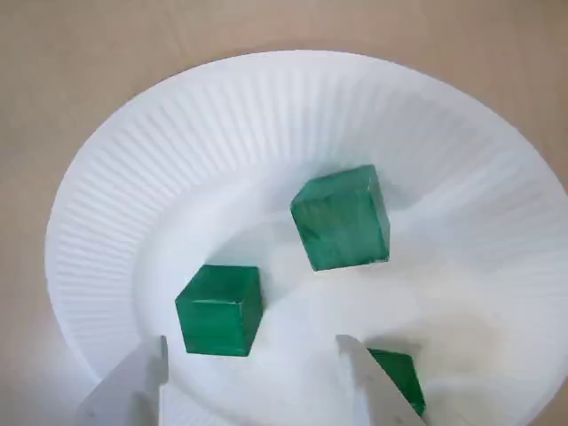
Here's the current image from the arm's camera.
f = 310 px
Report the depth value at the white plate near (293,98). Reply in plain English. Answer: Depth: 90 mm.
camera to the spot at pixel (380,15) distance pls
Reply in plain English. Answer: Depth: 83 mm.
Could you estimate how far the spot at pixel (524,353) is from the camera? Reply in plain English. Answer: It's roughly 112 mm from the lens.
